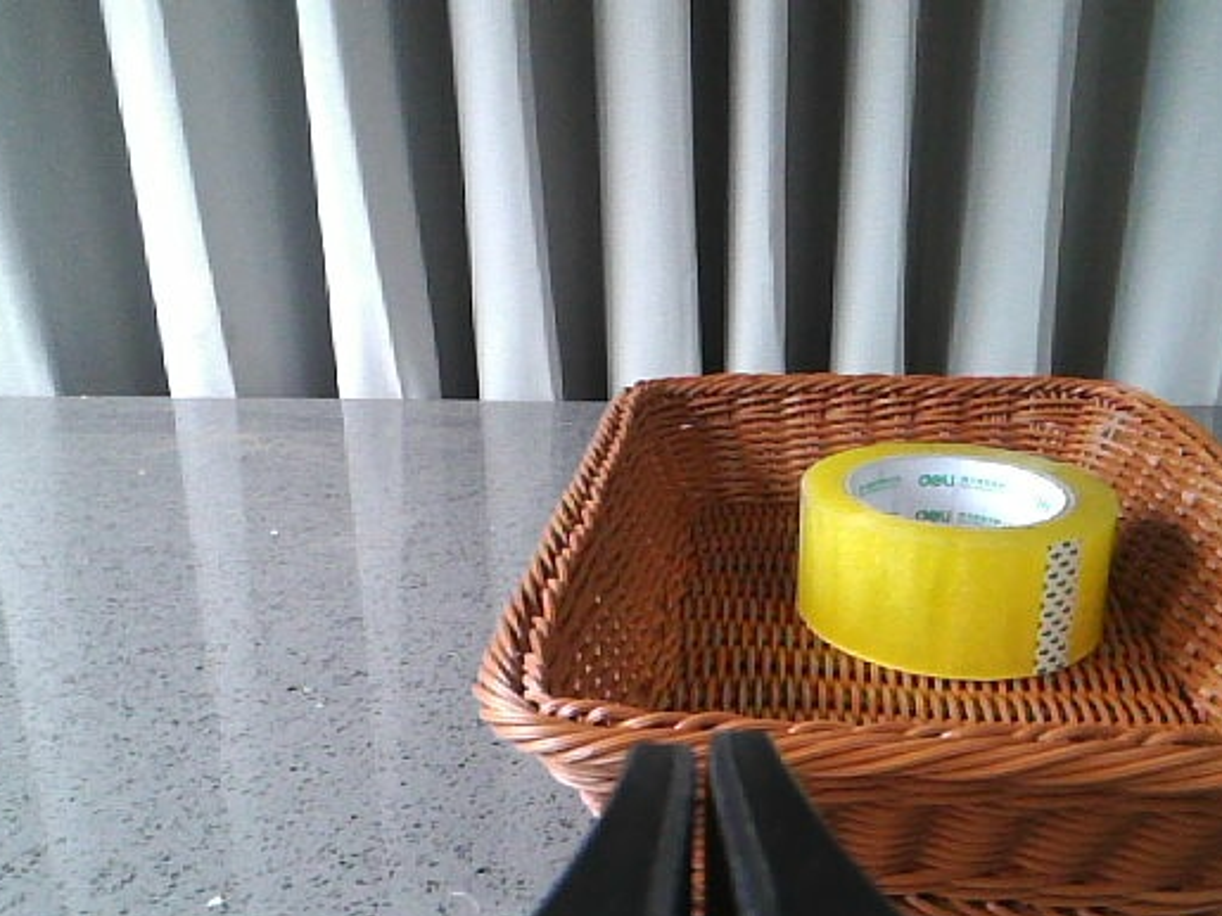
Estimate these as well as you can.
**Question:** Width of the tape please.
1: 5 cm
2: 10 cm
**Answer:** 2

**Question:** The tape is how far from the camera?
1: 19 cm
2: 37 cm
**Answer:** 2

